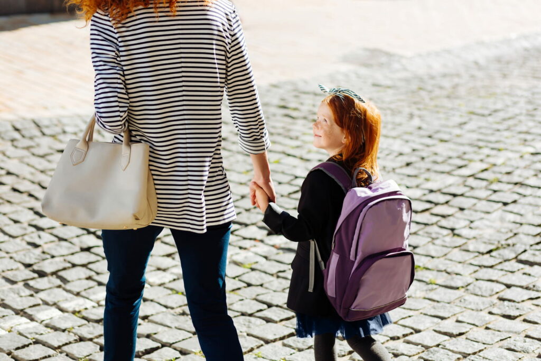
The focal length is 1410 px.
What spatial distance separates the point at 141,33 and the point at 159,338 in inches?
121

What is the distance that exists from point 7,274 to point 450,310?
2.70 meters

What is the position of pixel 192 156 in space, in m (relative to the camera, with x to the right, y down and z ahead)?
(-0.26, -0.08, 4.75)

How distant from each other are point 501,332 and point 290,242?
2.77 meters

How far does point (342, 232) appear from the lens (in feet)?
16.3

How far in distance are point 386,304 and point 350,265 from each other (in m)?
0.24

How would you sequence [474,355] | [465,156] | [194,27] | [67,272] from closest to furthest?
[194,27] < [474,355] < [67,272] < [465,156]

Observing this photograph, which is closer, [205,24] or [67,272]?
[205,24]

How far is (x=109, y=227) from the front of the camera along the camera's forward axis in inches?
187

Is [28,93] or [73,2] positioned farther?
[28,93]

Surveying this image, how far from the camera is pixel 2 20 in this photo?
21953 millimetres

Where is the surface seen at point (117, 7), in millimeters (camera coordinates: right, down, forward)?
(-485, -549, 4465)

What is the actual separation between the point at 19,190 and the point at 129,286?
20.0ft

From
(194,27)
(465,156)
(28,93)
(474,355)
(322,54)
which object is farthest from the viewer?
(322,54)

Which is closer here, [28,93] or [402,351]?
[402,351]

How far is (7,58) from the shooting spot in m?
18.3

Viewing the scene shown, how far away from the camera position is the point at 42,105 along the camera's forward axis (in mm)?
14812

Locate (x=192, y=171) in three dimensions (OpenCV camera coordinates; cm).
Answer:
(-27, -3, 477)

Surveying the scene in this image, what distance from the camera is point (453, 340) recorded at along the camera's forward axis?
7.19 metres

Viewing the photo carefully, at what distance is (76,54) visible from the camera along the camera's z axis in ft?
64.2

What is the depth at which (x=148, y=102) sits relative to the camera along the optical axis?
4637 millimetres

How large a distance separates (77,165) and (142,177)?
0.28m

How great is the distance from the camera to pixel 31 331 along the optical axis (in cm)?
732
